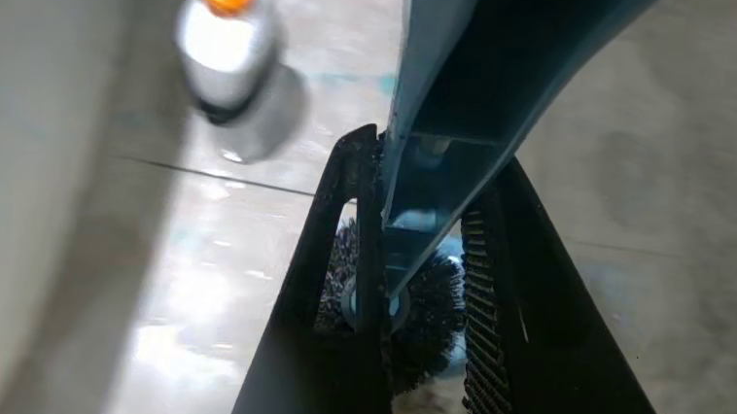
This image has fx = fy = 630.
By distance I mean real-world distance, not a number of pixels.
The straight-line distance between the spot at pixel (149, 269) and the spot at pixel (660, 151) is 0.518m.
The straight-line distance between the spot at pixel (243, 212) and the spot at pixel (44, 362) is 0.224m.
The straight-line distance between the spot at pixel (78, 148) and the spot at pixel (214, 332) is 0.219m.
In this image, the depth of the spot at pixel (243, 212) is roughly 0.609m.
